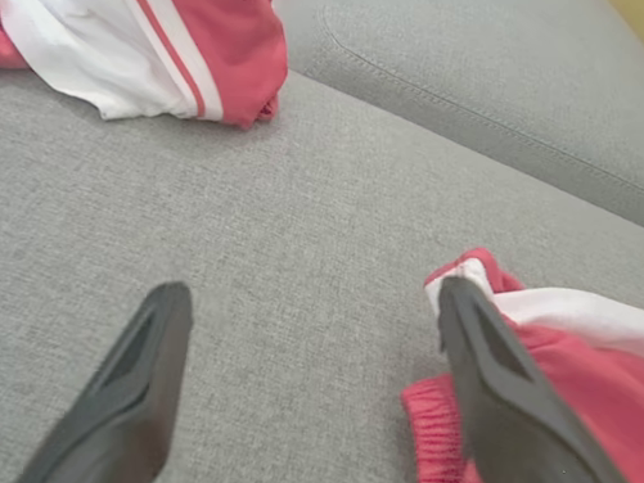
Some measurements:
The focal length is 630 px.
Q: Between pixel column 369, row 89 and pixel column 346, row 71, what's the distance?
Options: 0.103 m | 0.026 m | 0.052 m
A: 0.026 m
Q: Camera-to-pixel column 112, row 465 range?
Options: 0.016 m | 0.034 m | 0.070 m
A: 0.070 m
Q: Judging by depth only, is pixel column 489, row 230 nearer to the viewer than pixel column 120, row 249?
Options: Yes | No
A: No
Q: Depth to pixel column 256, row 95, please.
Options: 0.178 m | 0.299 m | 0.106 m
A: 0.299 m
Q: Given pixel column 27, row 352 and pixel column 369, row 89, return the one closer to the camera.
Options: pixel column 27, row 352 | pixel column 369, row 89
A: pixel column 27, row 352
Q: How far away from the viewer does pixel column 346, row 71 sit?
Options: 0.818 m | 1.195 m | 0.560 m
A: 0.560 m
